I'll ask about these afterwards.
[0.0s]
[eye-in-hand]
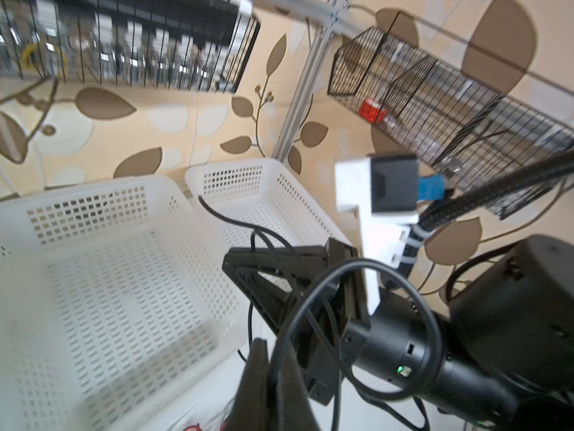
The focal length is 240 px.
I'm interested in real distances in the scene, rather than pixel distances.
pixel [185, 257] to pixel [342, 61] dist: 543mm
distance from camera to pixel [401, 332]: 156mm
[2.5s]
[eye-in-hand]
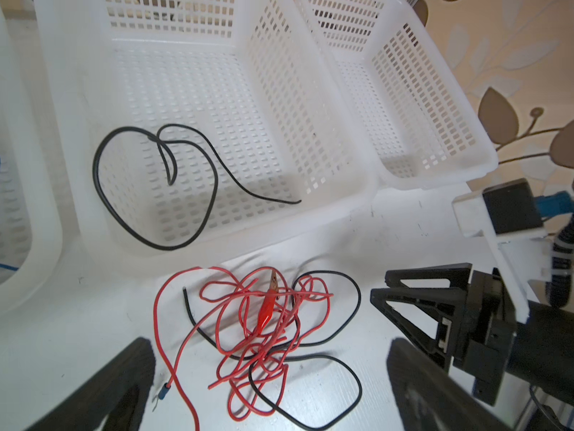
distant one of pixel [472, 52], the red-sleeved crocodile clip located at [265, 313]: Pixel [472, 52]
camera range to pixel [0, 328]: 179mm
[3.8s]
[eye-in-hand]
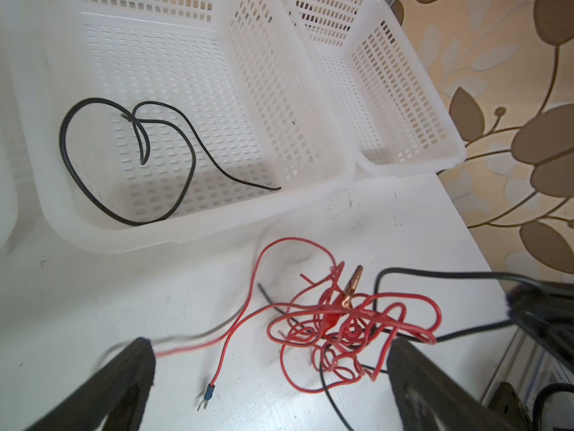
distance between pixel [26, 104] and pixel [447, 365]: 542mm
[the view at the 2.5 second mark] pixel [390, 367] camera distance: 96mm
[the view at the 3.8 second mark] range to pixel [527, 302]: 119mm
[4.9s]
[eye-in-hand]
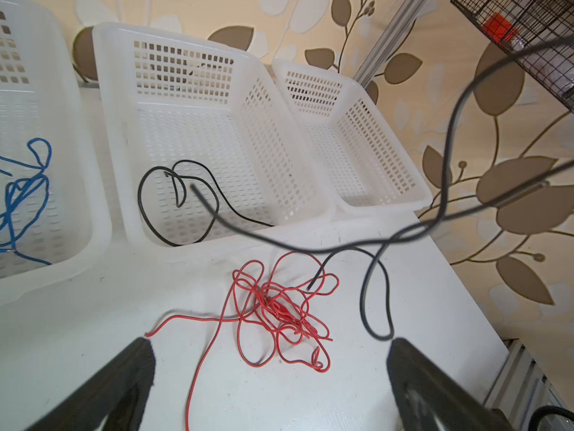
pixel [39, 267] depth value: 238mm
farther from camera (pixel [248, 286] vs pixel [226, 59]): Pixel [226, 59]
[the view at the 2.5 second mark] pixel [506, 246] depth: 189mm
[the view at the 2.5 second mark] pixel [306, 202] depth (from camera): 327mm
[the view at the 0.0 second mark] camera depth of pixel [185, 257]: 438mm
